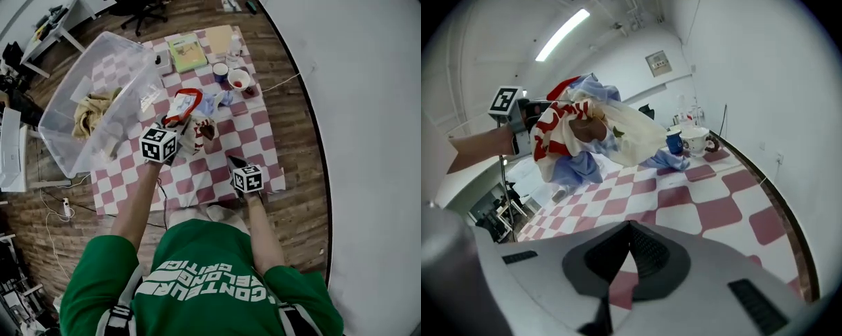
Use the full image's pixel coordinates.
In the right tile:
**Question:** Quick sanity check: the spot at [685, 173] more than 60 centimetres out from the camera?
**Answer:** no

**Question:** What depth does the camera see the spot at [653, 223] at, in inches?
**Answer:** 8.4 inches

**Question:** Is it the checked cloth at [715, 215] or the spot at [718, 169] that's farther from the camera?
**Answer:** the spot at [718, 169]

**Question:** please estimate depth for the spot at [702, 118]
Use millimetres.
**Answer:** 2169 millimetres

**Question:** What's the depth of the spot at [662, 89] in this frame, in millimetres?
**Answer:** 2122 millimetres

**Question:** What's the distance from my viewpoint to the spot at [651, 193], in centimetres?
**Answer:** 30.1 centimetres

